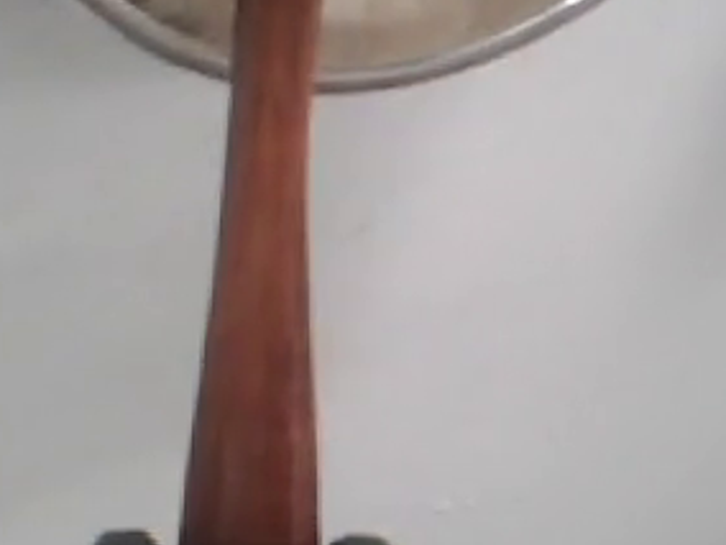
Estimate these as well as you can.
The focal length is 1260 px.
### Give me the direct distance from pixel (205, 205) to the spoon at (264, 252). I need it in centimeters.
13.9

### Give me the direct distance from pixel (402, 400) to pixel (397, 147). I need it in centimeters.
8.7

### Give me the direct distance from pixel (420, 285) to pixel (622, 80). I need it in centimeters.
6.6

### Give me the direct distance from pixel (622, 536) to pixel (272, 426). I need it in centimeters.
39.6

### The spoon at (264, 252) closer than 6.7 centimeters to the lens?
No.

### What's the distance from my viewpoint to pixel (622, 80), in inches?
12.1

